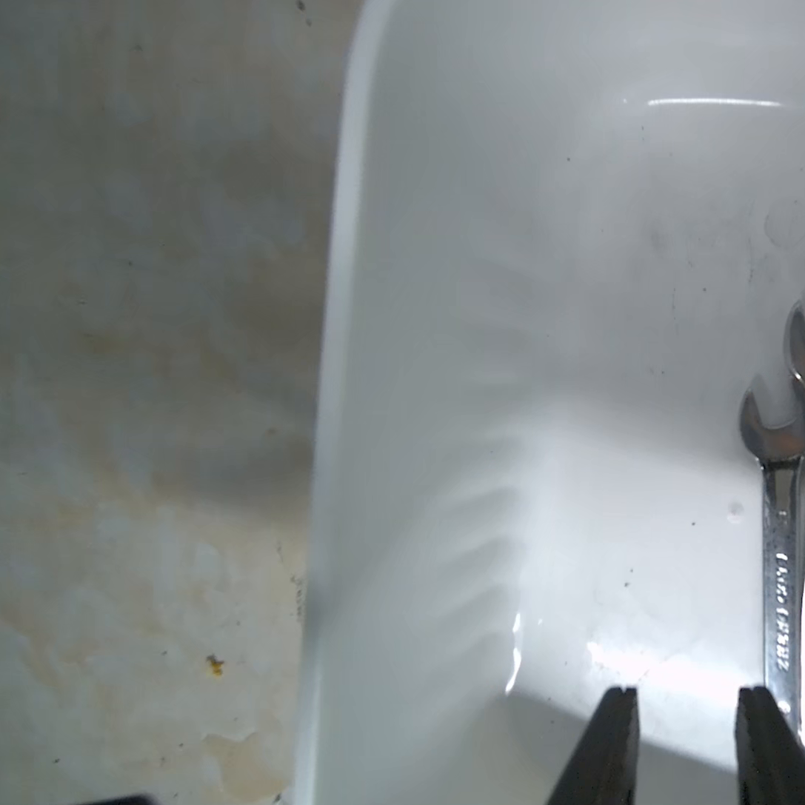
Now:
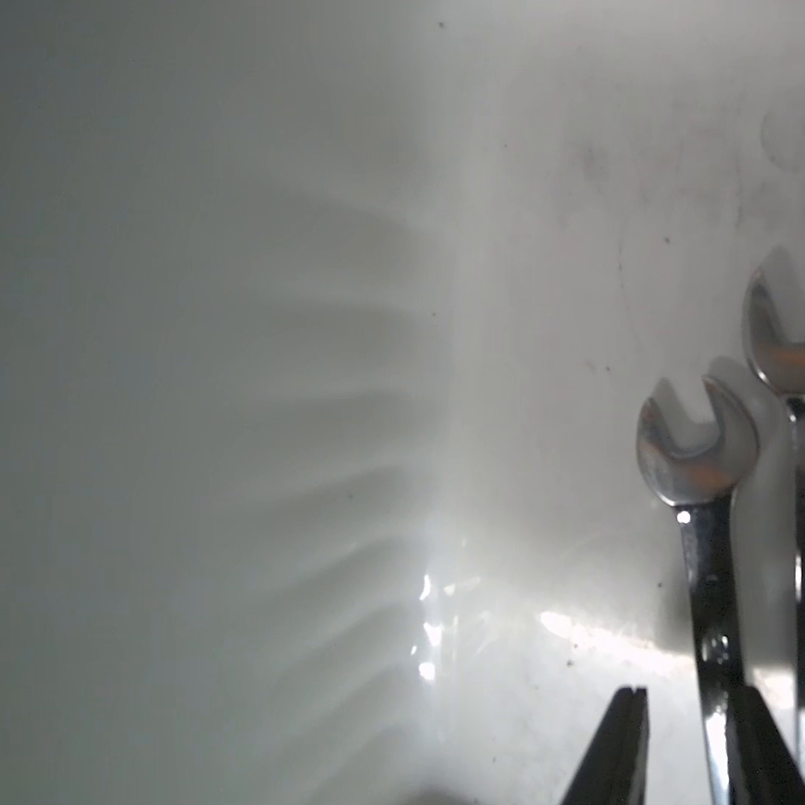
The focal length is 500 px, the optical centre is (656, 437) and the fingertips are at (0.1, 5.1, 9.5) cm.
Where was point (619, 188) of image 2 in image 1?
[674, 258]
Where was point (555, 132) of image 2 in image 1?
[634, 224]
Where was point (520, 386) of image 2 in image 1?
[606, 385]
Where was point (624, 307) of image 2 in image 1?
[677, 332]
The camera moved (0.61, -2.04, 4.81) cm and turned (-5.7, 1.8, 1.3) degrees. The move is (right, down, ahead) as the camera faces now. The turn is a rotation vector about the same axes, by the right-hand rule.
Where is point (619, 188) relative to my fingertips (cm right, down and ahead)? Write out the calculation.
In image 1: (674, 258)
Lens distortion: small
Without the rotation = (674, 258) rotated by (5.7, -1.8, -1.3) degrees = (654, 200)
Parallax in x = 654 - 619 = 35 px
Pixels from centre = 654 - 656 = -2 px
Depth = (focal length × move right - pixels from centre × move ahead) / parallax = (500 × 0.61 - (-2) × 4.81) / 35 = (305 - (-9.62)) / 35 = 314.62 / 35 = 9.0 cm
Right of the camera ≈ -0.7 cm
Down from the camera ≈ -4.2 cm
Offset = (right, down, depth) - fingertips = (-0.7, -4.2, 9.0) - (0.1, 5.1, 9.5) = (-0.8, -9.3, -0.5) cm
If I closed now, would that point be between the fingertips? no
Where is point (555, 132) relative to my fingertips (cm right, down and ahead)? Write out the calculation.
In image 1: (634, 224)
Lens distortion: small
Without the rotation = (634, 224) rotated by (5.7, -1.8, -1.3) degrees = (611, 163)
Parallax in x = 611 - 555 = 56 px
Pixels from centre = 611 - 656 = -45 px
Depth = (focal length × move right - pixels from centre × move ahead) / parallax = (500 × 0.61 - (-45) × 4.81) / 56 = (305 - (-216.45)) / 56 = 521.45 / 56 = 9.3 cm
Right of the camera ≈ -1.9 cm
Down from the camera ≈ -5.3 cm
Offset = (right, down, depth) - fingertips = (-1.9, -5.3, 9.3) - (0.1, 5.1, 9.5) = (-2.0, -10.4, -0.2) cm
If I closed now, would that point be between the fingertips? no
